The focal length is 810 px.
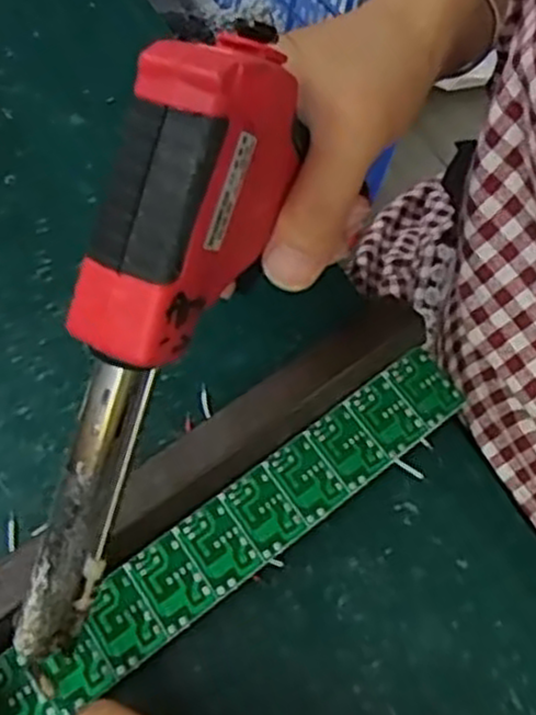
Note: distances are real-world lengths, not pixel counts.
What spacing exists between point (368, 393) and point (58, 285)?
0.132 m

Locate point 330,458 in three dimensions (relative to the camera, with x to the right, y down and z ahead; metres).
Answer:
(0.022, 0.035, 0.297)

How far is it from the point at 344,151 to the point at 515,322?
9.1 cm

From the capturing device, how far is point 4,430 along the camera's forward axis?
304mm

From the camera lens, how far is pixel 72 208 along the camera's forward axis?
34.5 cm

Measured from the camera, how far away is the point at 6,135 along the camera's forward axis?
1.164 ft

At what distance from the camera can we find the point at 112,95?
1.217 feet

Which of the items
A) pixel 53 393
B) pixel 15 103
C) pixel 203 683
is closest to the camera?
pixel 203 683

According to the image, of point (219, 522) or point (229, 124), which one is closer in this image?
point (229, 124)

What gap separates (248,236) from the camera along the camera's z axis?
0.234 meters

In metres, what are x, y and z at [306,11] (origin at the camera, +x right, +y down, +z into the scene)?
(0.056, -0.497, 1.109)

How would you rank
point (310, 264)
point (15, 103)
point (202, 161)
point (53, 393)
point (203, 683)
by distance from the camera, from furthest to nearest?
point (15, 103) > point (53, 393) > point (203, 683) > point (310, 264) > point (202, 161)

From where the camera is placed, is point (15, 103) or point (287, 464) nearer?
point (287, 464)

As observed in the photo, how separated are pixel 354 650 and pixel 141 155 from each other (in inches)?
7.14

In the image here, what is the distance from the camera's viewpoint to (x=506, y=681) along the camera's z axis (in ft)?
0.941

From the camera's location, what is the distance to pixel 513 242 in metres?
0.273

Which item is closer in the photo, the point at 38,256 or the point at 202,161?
the point at 202,161

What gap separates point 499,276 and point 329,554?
0.371 ft

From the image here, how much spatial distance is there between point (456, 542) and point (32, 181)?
0.741 feet

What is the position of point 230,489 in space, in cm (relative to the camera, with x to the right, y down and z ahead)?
(-1.3, 4.4, 29.0)

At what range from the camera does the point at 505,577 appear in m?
0.299

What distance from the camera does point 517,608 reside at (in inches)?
11.62

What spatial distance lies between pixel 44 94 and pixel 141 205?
0.664 ft
